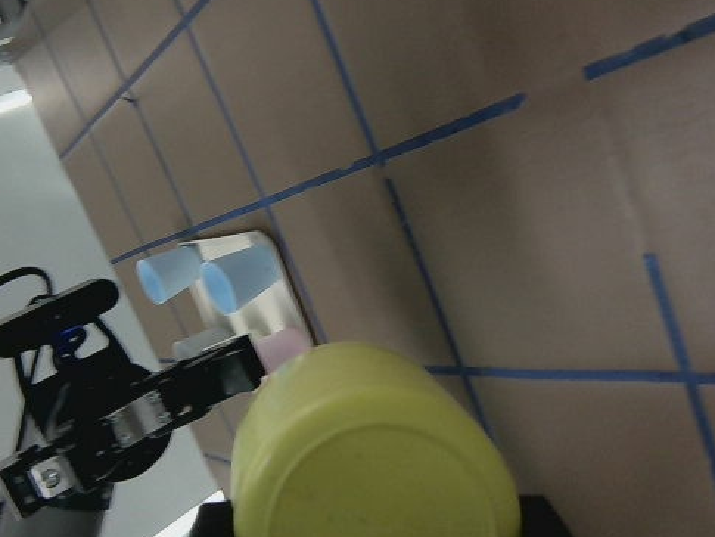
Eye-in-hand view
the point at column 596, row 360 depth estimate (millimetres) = 588
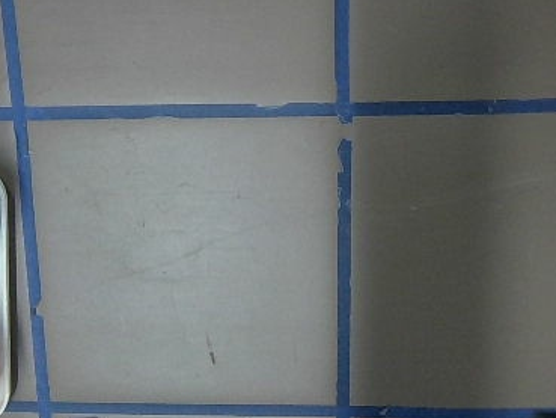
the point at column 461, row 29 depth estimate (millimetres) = 487
